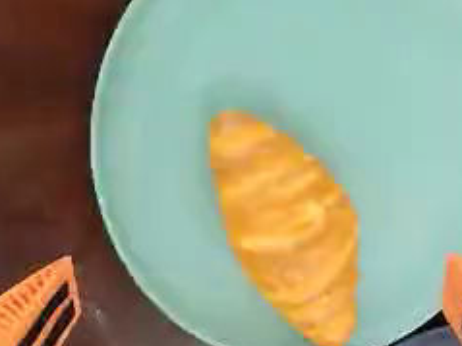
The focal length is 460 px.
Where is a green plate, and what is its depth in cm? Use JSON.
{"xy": [321, 16], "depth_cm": 25.0}
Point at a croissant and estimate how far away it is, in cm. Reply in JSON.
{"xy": [290, 223], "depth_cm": 22.7}
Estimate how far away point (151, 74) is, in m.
0.230
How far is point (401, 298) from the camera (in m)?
0.281
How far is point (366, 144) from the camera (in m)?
0.267
